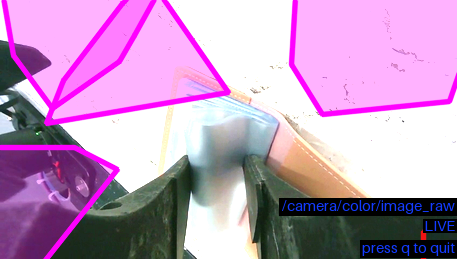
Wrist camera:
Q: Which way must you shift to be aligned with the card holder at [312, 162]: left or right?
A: right
